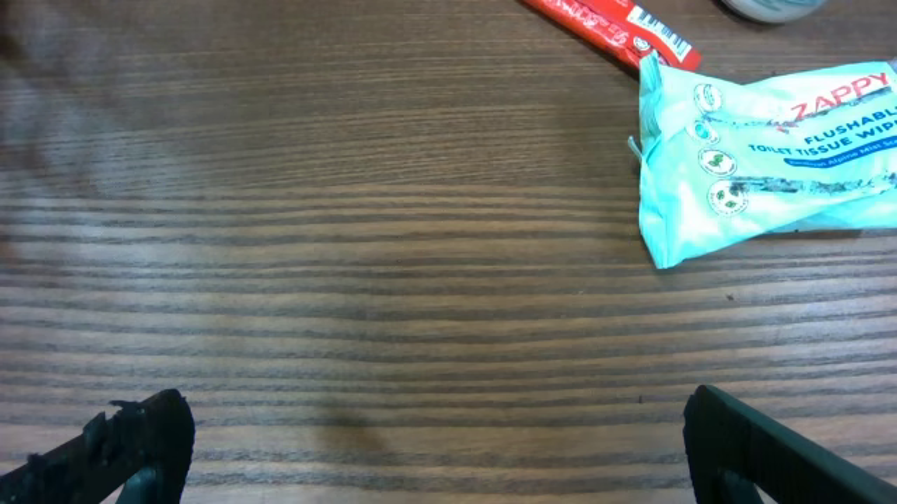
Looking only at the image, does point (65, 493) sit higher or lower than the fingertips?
Lower.

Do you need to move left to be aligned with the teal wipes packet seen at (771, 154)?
No.

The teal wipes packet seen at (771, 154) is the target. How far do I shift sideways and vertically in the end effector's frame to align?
4.9 inches right, then 1.2 inches up.

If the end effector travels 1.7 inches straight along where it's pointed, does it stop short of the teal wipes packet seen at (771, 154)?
Yes.

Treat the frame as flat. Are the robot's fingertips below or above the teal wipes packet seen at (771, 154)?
Below.

